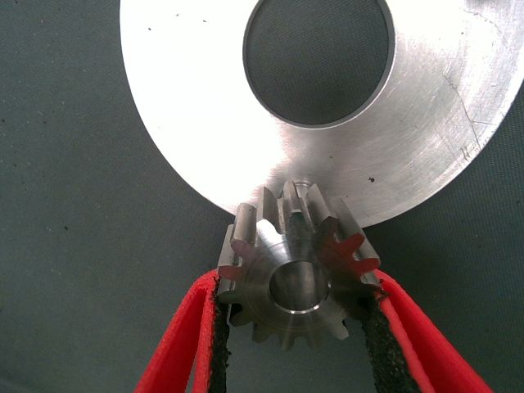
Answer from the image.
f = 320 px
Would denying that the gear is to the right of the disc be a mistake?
no
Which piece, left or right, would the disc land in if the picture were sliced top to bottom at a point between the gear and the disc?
right
